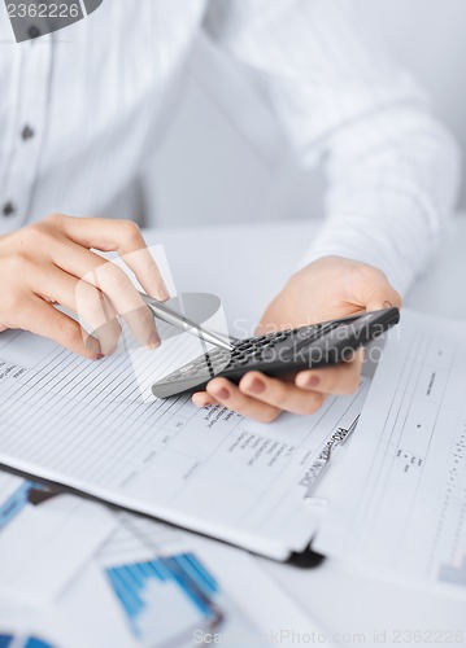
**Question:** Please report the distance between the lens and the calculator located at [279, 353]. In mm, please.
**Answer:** 560 mm.

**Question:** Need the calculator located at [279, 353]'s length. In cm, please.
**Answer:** 13.5 cm.

